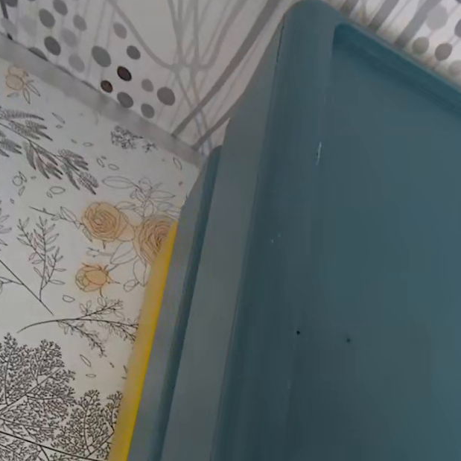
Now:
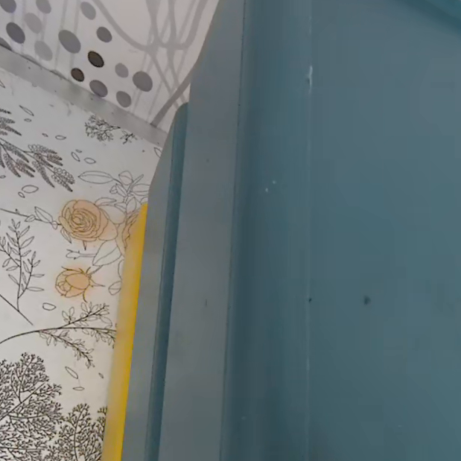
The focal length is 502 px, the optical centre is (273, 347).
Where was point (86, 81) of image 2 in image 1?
[113, 92]
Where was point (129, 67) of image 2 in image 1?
[155, 83]
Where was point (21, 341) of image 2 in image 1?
[41, 329]
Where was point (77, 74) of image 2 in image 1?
[106, 86]
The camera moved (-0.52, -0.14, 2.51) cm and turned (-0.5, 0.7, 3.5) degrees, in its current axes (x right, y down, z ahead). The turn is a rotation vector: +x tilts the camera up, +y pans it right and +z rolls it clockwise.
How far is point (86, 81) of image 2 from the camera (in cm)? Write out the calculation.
In image 1: (113, 92)
Lens distortion: small, but non-square pixels can throw off triangulation
Depth ≈ 34.3 cm
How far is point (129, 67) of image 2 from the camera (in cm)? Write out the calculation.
In image 1: (155, 83)
Lens distortion: small, but non-square pixels can throw off triangulation
Depth ≈ 32.9 cm
